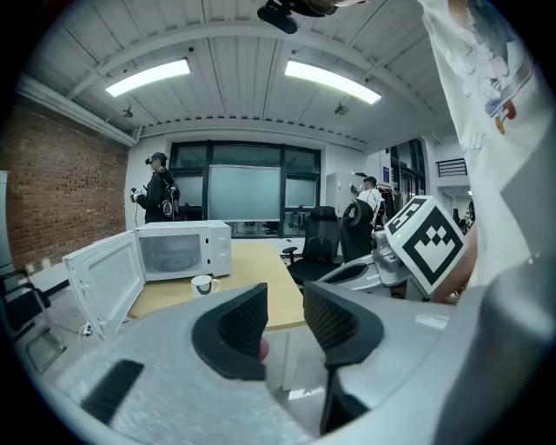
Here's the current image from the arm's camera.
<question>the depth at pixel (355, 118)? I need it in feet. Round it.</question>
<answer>Approximately 6 ft.</answer>
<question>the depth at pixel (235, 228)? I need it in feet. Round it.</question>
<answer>Approximately 10 ft.</answer>
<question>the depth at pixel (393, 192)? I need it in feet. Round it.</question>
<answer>Approximately 9 ft.</answer>
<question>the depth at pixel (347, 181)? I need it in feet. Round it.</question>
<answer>Approximately 8 ft.</answer>
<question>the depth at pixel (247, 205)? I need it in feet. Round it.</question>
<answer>Approximately 9 ft.</answer>
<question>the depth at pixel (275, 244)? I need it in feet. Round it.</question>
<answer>Approximately 9 ft.</answer>
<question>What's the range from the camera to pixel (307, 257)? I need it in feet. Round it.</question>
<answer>The camera is 5 ft from pixel (307, 257).</answer>
